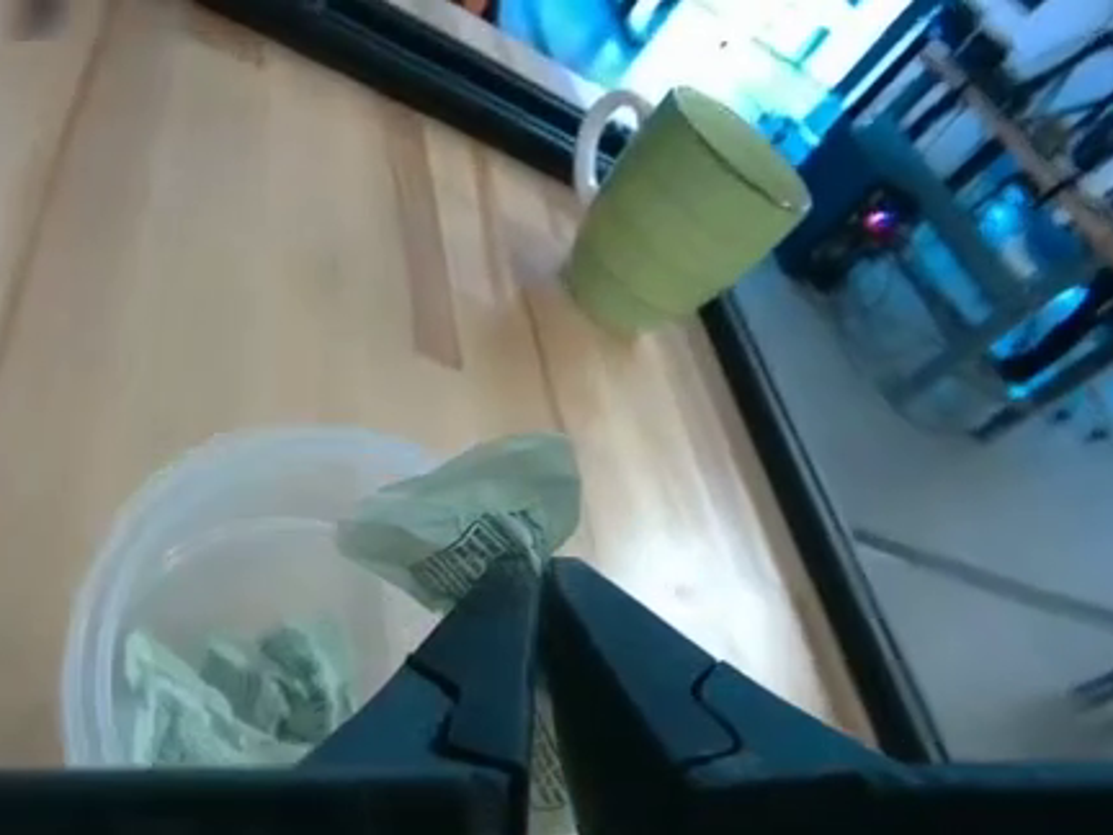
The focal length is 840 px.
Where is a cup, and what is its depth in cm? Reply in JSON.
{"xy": [696, 204], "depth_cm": 37.4}
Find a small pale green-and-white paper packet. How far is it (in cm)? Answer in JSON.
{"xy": [490, 511], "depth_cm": 12.5}
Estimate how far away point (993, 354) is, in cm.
339.6
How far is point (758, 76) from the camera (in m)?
4.13
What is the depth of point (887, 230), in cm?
316.4
